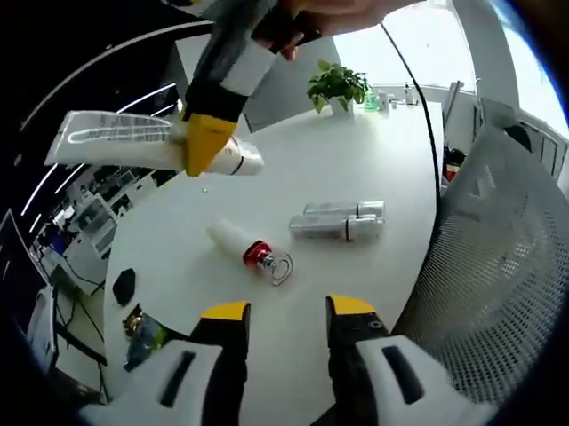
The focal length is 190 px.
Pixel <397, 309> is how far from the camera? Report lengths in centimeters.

15.2 centimeters.

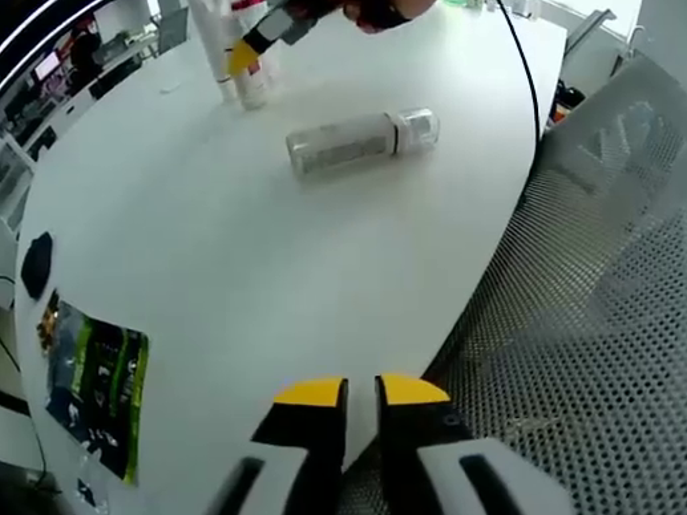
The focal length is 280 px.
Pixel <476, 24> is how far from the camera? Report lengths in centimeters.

51.4 centimeters.

